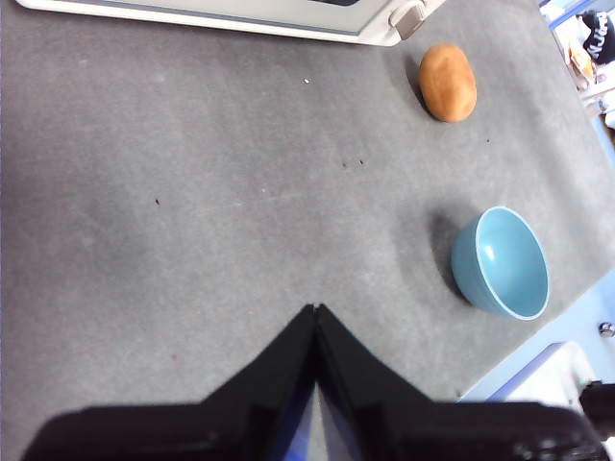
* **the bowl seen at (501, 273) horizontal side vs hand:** right
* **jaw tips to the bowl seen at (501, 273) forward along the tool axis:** 35.4 centimetres
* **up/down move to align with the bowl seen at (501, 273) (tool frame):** down: 15.3 centimetres
